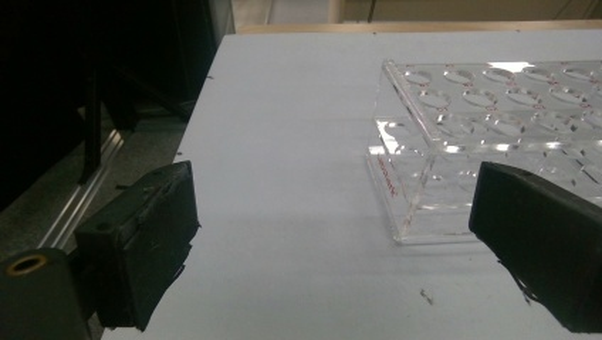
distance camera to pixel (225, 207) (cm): 19.4
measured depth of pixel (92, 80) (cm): 111.5
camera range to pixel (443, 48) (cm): 37.8
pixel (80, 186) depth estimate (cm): 113.4
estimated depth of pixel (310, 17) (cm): 257.6
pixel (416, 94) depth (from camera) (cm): 15.8
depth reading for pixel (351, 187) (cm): 20.7
